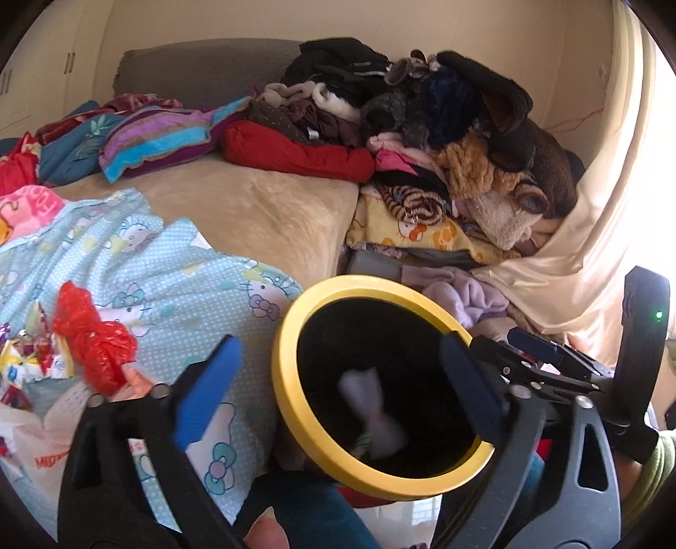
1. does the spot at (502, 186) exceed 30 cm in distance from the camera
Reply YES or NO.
YES
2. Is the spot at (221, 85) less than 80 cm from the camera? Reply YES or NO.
NO
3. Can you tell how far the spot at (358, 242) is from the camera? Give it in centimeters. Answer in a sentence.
The distance from the camera to the spot at (358, 242) is 85 cm.
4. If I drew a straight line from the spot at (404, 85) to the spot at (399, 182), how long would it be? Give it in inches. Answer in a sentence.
Measured point to point, the spot at (404, 85) and the spot at (399, 182) are 16 in apart.
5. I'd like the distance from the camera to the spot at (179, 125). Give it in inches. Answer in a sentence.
The distance between the lens and the spot at (179, 125) is 23 in.
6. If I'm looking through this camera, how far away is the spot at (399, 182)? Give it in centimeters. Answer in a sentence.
Relative to the camera, the spot at (399, 182) sits at a depth of 80 cm.
